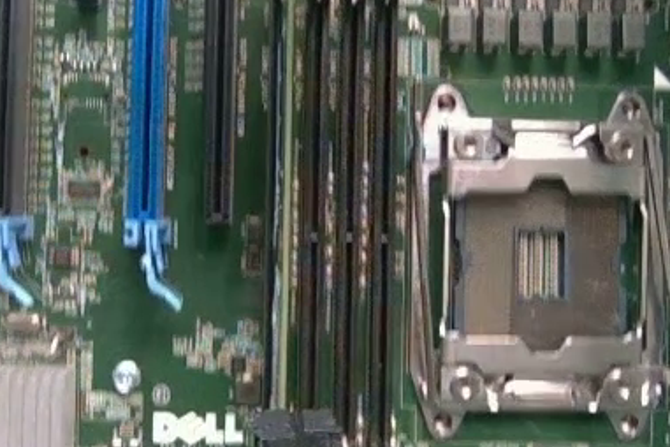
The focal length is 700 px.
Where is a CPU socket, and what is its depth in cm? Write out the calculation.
Position in the image: (540, 284)
Endpoints: (541, 410), (546, 120)
Apparent size = √((546 - 541)² + (410 - 120)²) = 290 px
True size ≈ 8.5 cm
Depth = focal length · true size / apparent size = 700 · 8.5 / 290 = 20.5 cm
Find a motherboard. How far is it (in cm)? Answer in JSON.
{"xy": [194, 111], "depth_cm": 20.7}
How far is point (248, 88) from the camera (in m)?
0.207
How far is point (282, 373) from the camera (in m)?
0.201
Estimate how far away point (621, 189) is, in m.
0.200
